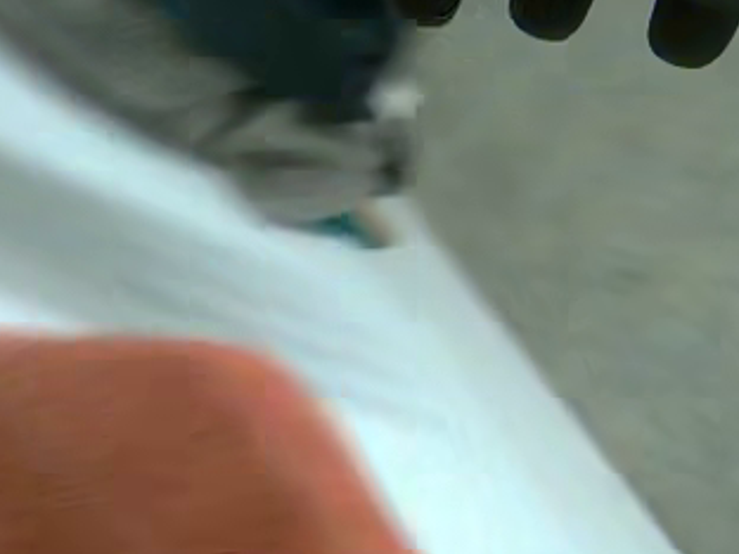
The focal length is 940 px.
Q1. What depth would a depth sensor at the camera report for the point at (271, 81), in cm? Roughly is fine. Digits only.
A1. 49

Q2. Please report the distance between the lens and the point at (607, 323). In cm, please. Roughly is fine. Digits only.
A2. 72

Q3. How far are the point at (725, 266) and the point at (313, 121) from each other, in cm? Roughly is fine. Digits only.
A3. 33

